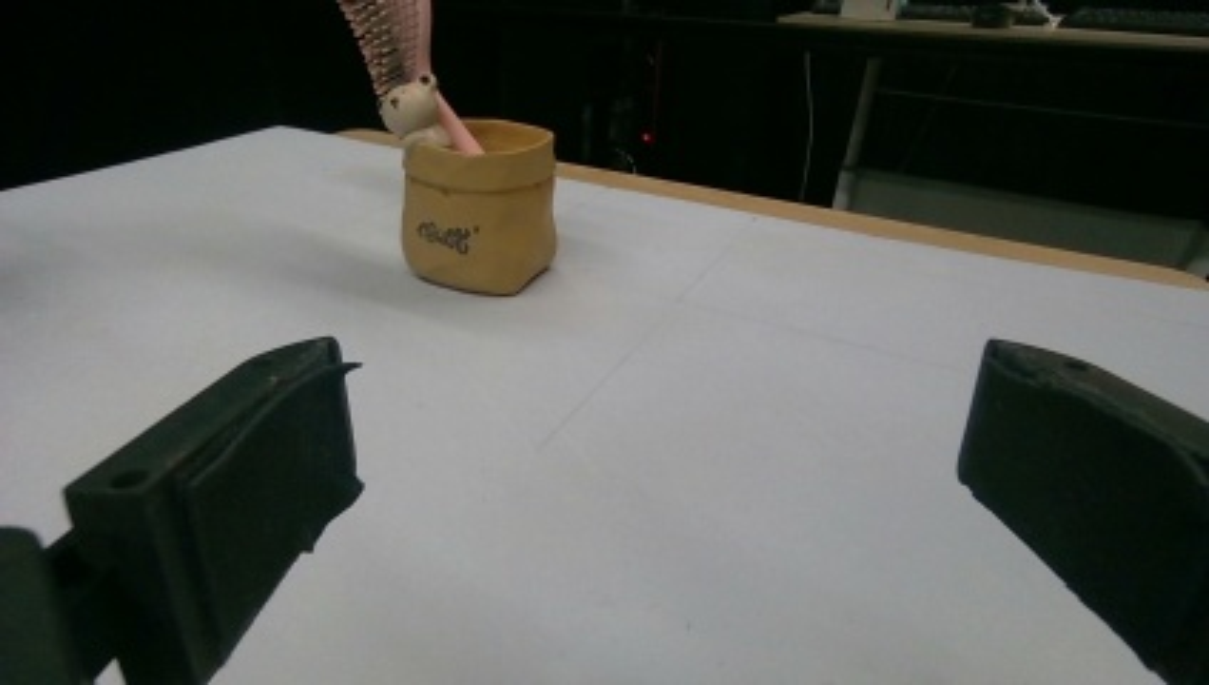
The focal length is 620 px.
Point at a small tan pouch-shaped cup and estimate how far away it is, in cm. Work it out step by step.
Location: (480, 241)
Endpoints: (406, 206), (551, 206)
Apparent size = 551 - 406 = 145 px
Real size ≈ 7.5 cm
Distance = focal length · real size / apparent size = 620 · 7.5 / 145 = 32.1 cm
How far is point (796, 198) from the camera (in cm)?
173.5
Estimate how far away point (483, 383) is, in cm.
26.1
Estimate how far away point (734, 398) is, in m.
0.255
